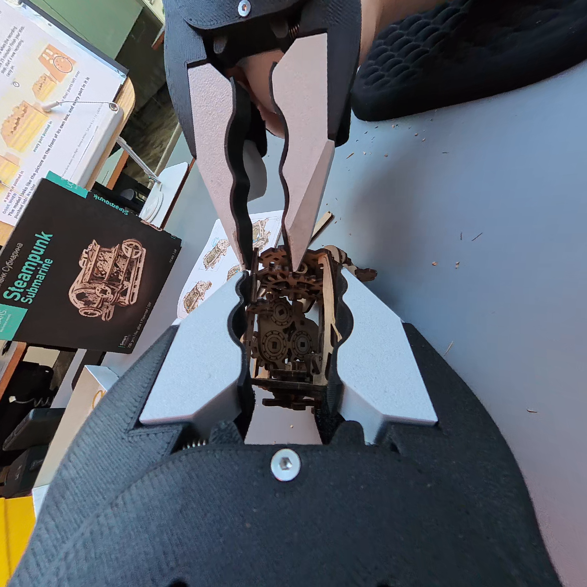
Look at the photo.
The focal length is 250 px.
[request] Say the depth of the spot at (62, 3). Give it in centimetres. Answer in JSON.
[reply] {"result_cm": 284.8}
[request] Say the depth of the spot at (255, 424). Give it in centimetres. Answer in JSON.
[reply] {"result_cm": 20.5}
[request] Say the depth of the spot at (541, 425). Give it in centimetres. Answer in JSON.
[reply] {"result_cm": 11.1}
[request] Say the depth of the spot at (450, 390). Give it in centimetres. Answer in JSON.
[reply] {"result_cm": 6.9}
